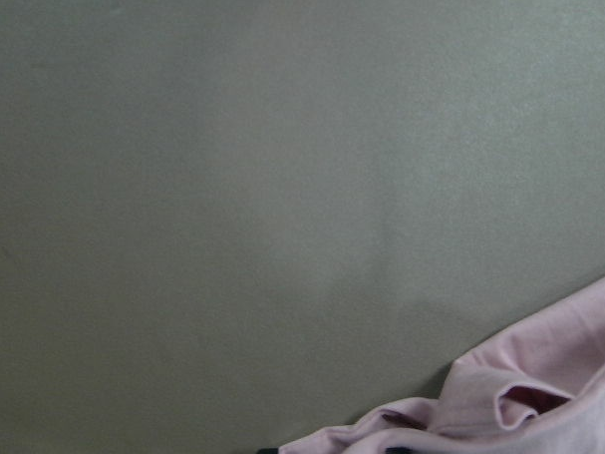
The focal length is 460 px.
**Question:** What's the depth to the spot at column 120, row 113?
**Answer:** 16.9 cm.

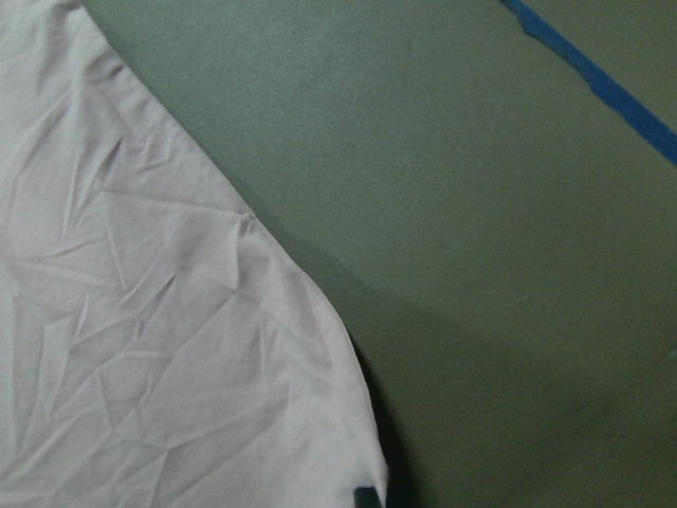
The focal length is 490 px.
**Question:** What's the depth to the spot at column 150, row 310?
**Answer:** 22.8 cm.

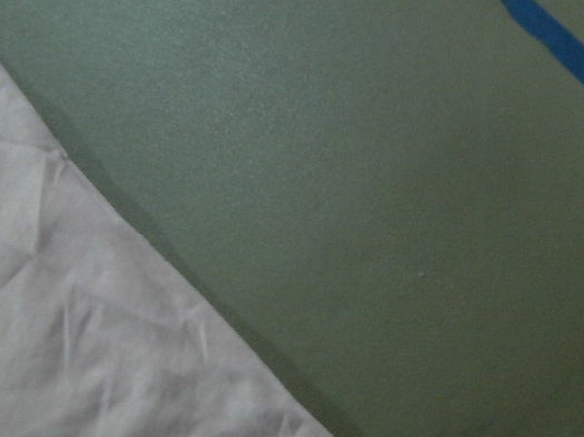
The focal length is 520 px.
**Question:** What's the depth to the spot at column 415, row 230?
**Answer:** 16.6 cm.

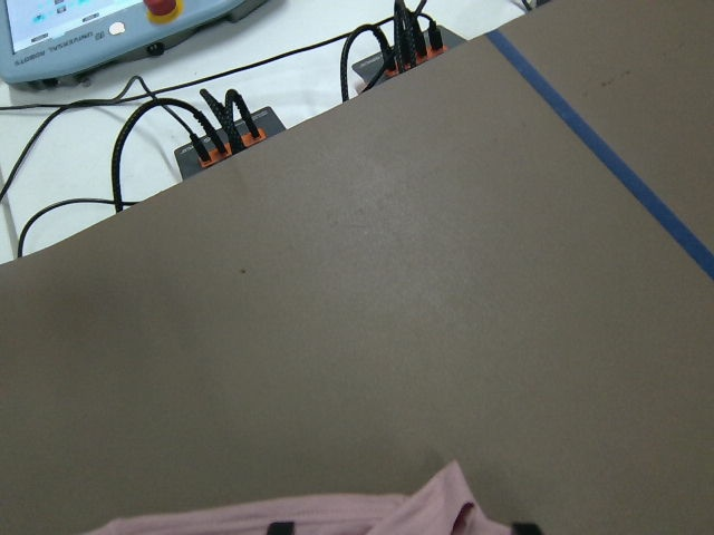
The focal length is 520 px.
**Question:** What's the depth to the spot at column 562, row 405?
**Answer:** 24.4 cm.

